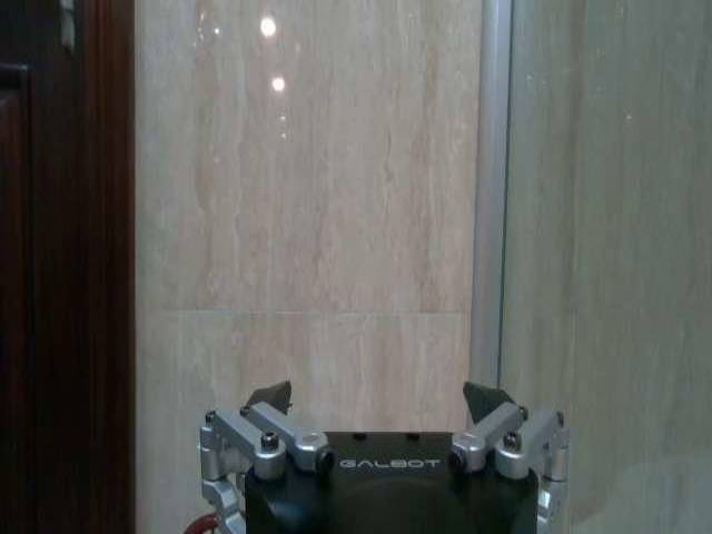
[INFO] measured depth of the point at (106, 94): 0.468 metres.
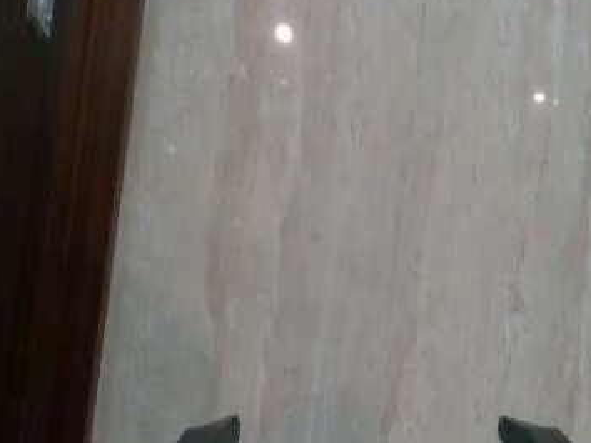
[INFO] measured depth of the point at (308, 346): 0.474 metres.
